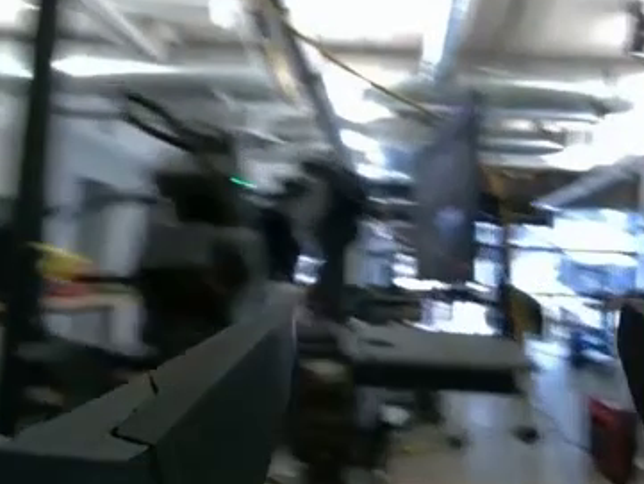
Q: Need depth of point (289, 138) from the camera. Round it. Tell me briefly.
A: Roughly 521 cm.
Q: Is point (578, 208) at less than 1000 cm from the camera? Answer yes or no.
A: yes
Q: distance from camera to point (607, 472)? Round it. Tell me briefly.
A: Roughly 322 cm.
